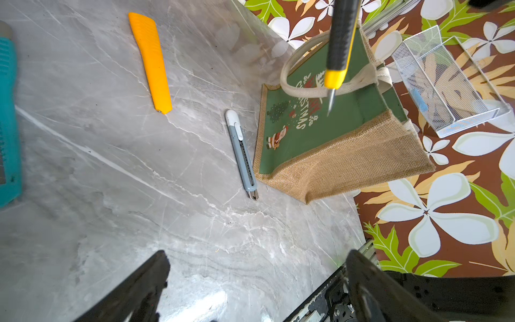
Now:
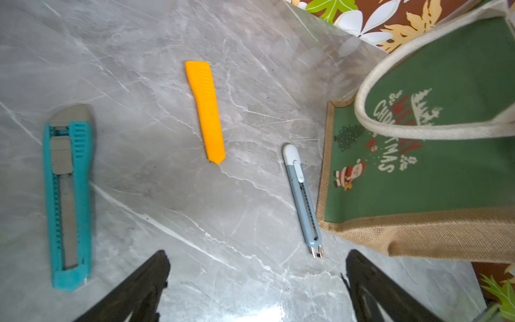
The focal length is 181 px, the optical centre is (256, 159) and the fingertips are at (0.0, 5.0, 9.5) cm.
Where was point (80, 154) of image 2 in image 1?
[3, 71]
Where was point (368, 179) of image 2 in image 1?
[290, 136]
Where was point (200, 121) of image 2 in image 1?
[145, 72]
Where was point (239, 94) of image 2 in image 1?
[184, 59]
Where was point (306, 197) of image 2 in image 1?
[244, 153]
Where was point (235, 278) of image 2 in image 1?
[184, 212]
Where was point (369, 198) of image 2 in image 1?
[290, 148]
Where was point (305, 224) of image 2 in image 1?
[244, 173]
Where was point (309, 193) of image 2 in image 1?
[247, 151]
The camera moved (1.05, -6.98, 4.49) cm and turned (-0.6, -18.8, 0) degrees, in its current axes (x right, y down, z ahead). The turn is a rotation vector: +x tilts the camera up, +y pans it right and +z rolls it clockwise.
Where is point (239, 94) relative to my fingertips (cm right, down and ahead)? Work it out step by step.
Same point in image 1: (184, 59)
Lens distortion: small, but non-square pixels can throw off triangulation
Estimated depth ≈ 29.2 cm
Right of the camera ≈ -2.7 cm
Down from the camera ≈ -9.7 cm
Offset = (right, down, depth) - fingertips = (-2.7, -9.7, 29.2) - (0.0, 5.0, 9.5) = (-2.7, -14.7, 19.7) cm
If I closed now, would that point be between the fingertips? no
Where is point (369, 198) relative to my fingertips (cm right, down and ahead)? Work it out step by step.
Same point in image 1: (290, 148)
Lens distortion: small, but non-square pixels can throw off triangulation
Estimated depth ≈ 23.5 cm
Right of the camera ≈ 14.8 cm
Down from the camera ≈ 4.8 cm
Offset = (right, down, depth) - fingertips = (14.8, 4.8, 23.5) - (0.0, 5.0, 9.5) = (14.8, -0.2, 14.0) cm
If I closed now, would that point be between the fingertips? no
